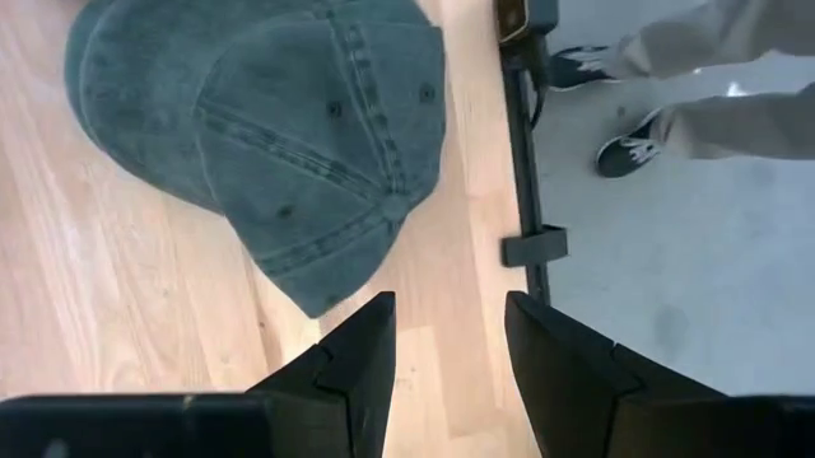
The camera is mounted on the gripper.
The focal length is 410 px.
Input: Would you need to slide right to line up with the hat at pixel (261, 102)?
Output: no
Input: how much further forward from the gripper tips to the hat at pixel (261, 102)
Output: ~16.2 cm
